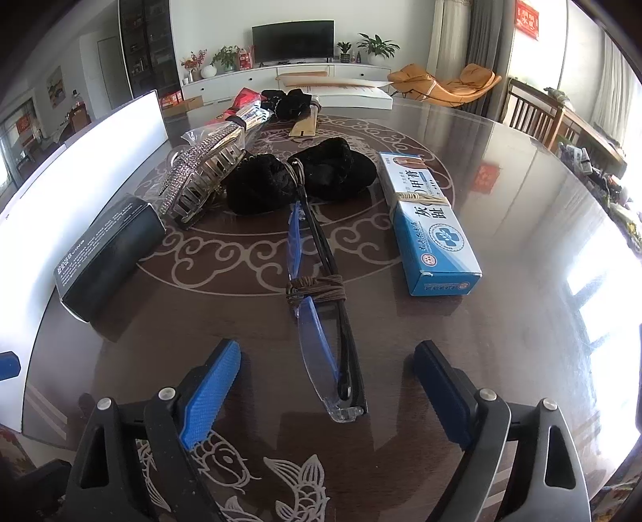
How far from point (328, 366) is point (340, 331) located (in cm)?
2.0

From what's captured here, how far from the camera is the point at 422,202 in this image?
157 millimetres

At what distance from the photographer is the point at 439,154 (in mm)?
260

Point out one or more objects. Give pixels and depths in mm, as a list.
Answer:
- blue medicine box (429, 225): 142 mm
- rhinestone hair clip (200, 177): 160 mm

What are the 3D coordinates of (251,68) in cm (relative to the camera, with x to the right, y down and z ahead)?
(-81.3, -229.8, 193.2)

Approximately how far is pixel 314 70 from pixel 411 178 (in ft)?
9.095

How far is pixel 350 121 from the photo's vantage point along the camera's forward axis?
0.315 metres

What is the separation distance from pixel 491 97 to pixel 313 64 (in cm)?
185.5

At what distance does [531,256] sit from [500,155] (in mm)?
242

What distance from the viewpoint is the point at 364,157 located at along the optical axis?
18.1 cm

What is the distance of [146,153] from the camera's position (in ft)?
0.911

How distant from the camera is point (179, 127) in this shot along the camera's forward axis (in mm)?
363

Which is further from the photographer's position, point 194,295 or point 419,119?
point 419,119

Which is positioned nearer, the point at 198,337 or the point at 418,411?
the point at 418,411

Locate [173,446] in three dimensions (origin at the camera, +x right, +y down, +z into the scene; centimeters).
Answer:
(-4.1, 4.7, 4.6)

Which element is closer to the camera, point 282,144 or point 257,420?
point 257,420

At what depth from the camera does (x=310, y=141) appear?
0.875 ft

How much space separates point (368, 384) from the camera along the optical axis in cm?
11.1
